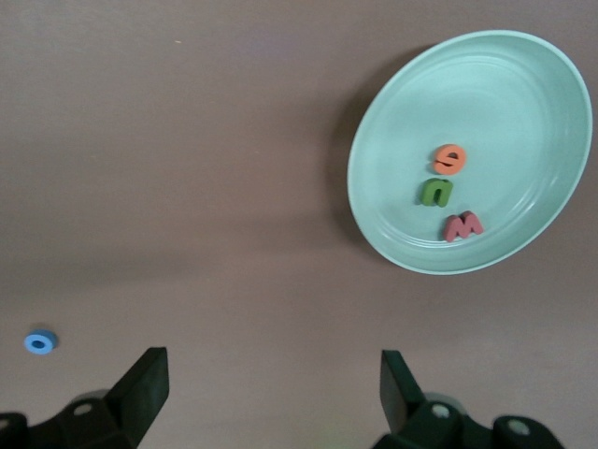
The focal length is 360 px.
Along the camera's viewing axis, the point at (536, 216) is 32.0 cm out.
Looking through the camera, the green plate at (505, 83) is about 27.9 cm away.
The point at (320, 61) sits 26.8 cm from the camera.
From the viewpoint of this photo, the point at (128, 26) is 24.8 cm away.
